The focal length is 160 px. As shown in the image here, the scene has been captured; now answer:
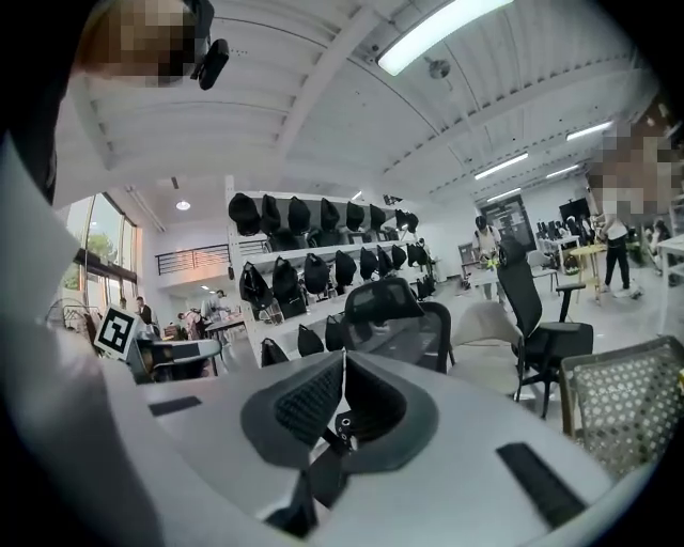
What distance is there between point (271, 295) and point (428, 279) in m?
1.708

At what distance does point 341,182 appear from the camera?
243.0 centimetres

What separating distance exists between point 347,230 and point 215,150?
1793mm

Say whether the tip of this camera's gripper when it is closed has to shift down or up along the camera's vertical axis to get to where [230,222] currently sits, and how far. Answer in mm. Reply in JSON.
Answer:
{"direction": "up", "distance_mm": 349}

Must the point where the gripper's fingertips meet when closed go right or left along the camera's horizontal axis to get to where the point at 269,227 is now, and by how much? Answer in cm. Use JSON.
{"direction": "left", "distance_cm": 44.5}

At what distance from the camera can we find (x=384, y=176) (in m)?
2.850

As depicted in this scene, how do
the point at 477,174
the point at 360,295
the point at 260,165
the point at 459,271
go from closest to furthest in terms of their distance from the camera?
the point at 360,295
the point at 260,165
the point at 477,174
the point at 459,271

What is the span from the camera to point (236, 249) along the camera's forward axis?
2.644ft

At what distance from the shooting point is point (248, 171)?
1.718 meters

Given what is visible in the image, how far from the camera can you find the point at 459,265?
180.72 inches

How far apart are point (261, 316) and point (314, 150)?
2.158 metres

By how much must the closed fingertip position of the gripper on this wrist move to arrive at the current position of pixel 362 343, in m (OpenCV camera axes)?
(0.089, 0.293, 0.647)

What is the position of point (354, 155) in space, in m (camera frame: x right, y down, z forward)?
(0.126, -1.806, 2.155)

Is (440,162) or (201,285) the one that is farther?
(201,285)

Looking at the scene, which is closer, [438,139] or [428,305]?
[428,305]

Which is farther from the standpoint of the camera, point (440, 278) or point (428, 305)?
point (440, 278)

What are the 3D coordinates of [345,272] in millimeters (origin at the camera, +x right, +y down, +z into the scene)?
(-2, -1, 1120)

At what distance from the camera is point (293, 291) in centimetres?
91.0

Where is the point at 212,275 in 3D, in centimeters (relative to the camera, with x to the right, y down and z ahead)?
(-494.8, 7.6, 496.9)

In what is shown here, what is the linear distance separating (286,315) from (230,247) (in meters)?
0.563

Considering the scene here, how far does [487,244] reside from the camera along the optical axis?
2016 mm

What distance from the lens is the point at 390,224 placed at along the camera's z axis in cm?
196.5

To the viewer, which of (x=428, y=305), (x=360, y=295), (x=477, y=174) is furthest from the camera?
(x=477, y=174)

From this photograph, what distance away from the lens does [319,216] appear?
51.67 inches

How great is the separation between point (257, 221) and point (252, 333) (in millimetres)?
633

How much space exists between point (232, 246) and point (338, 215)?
29.61 inches

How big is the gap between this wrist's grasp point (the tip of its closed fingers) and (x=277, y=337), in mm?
887
